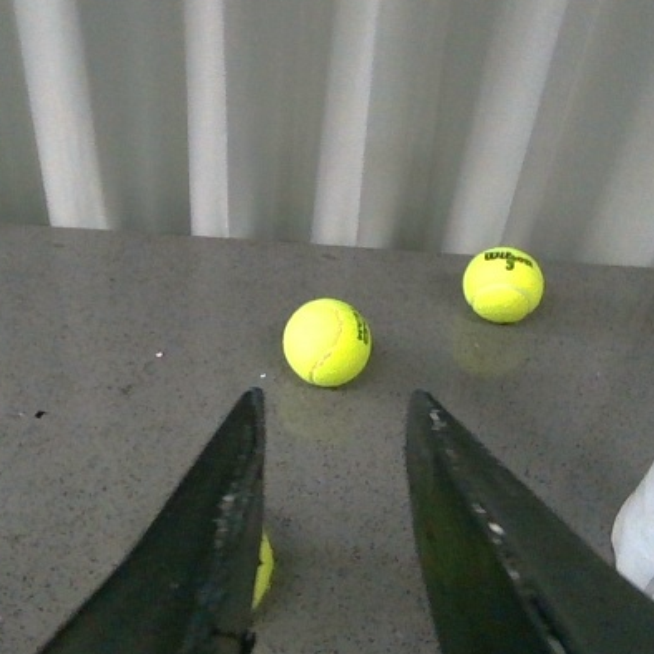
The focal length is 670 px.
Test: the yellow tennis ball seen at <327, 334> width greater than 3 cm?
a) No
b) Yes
b
